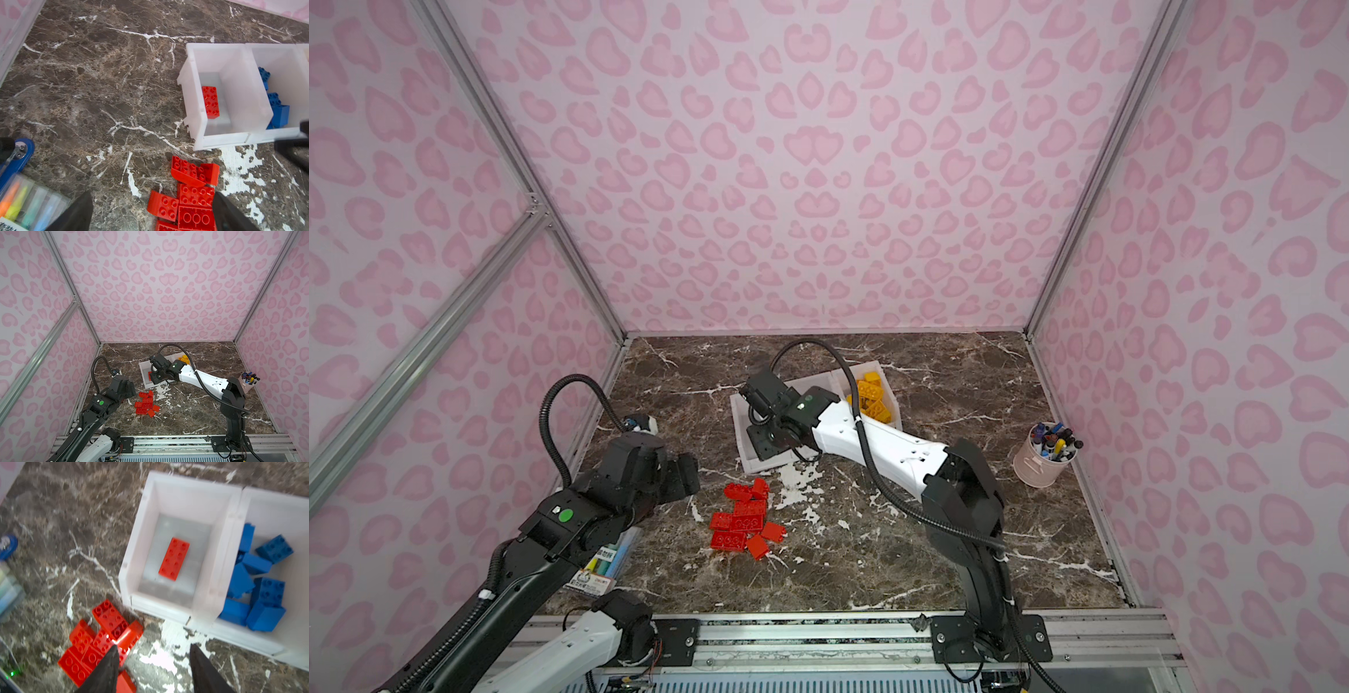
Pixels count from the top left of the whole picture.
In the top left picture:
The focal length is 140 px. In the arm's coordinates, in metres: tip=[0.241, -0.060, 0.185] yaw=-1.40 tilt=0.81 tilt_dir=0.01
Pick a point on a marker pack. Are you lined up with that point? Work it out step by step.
Marker pack: at (13, 212)
Spot straight below the gripper: (135, 180)
Gap right in the image ≈ -0.180 m
Gap up in the image ≈ -0.039 m
Image right, in the arm's axes = (cos(yaw), sin(yaw)) = (cos(-1.40), sin(-1.40)) = (0.170, -0.985)
Image up, in the arm's axes = (-sin(yaw), cos(yaw)) = (0.985, 0.170)
Move = gap right × image right + gap up × image up = -0.180 × (0.170, -0.985) + (-0.039) × (0.985, 0.170) = (-0.069, 0.171) m
Target = tip + move = (0.241, -0.060) + (-0.069, 0.171) = (0.172, 0.111) m
Distance to move = √((-0.069)² + 0.171²) = 0.184 m
Lined up (within 0.02 m)? 0.184 ≥ 0.02, so no
